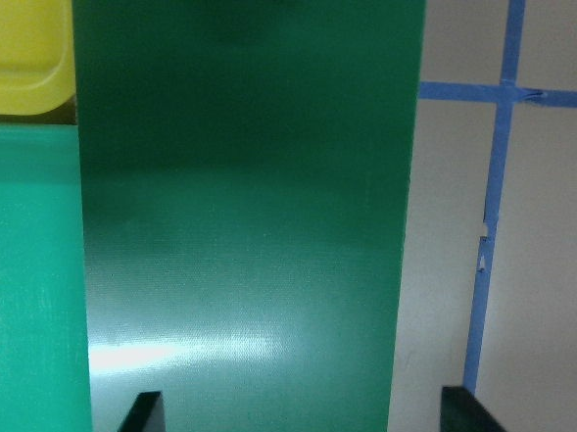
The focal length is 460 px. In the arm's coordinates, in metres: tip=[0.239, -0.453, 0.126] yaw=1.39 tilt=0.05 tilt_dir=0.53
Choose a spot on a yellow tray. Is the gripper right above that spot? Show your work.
Yellow tray: at (12, 54)
Where the gripper would land: (285, 334)
Offset right in the image ≈ -0.147 m
Offset up in the image ≈ 0.146 m
Image right, in the arm's axes = (cos(yaw), sin(yaw)) = (cos(1.39), sin(1.39)) = (0.180, 0.984)
Image up, in the arm's axes = (-sin(yaw), cos(yaw)) = (-0.984, 0.180)
Move = offset right × image right + offset up × image up = -0.147 × (0.180, 0.984) + 0.146 × (-0.984, 0.180) = (-0.170, -0.118) m
Goal = tip + move = (0.239, -0.453) + (-0.170, -0.118) = (0.069, -0.571) m
Length of the move = √((-0.170)² + (-0.118)²) = 0.207 m
Lined up (within 0.02 m)? 0.207 ≥ 0.02, so no
